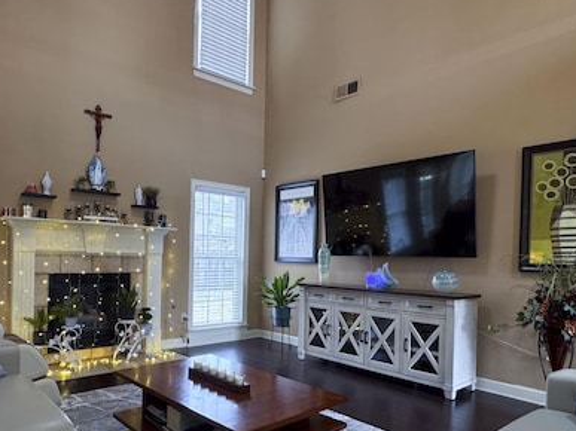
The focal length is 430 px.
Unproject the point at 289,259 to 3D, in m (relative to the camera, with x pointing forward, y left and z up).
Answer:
(5.82, 0.01, -0.61)

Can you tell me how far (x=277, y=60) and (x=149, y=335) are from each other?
4176mm

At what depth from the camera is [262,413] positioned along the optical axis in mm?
1884

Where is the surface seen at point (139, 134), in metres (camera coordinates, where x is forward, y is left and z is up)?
(5.00, 1.78, 0.95)

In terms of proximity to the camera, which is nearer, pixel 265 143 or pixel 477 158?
pixel 477 158

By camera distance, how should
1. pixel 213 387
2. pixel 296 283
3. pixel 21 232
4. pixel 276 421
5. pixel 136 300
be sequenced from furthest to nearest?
pixel 296 283 > pixel 136 300 > pixel 21 232 > pixel 213 387 > pixel 276 421

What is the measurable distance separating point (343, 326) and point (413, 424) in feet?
5.03

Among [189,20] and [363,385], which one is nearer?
[363,385]

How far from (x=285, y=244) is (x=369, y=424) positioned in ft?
10.4

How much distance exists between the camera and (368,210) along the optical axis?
494cm

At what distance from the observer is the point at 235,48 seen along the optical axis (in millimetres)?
6206

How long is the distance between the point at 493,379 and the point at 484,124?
233cm

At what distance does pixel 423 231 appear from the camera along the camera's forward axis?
4.52m

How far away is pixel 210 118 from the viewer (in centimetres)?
577

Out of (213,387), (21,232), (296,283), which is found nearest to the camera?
(213,387)

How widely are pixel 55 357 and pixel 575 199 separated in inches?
191

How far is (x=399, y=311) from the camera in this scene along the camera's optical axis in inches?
165

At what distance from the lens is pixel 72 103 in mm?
4444

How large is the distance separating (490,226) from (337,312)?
1623mm

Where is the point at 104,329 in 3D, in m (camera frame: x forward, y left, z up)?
(4.47, 2.08, -1.29)

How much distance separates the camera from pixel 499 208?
4.24 metres

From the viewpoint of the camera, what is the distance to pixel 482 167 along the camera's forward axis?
437 centimetres

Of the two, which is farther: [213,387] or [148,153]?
[148,153]
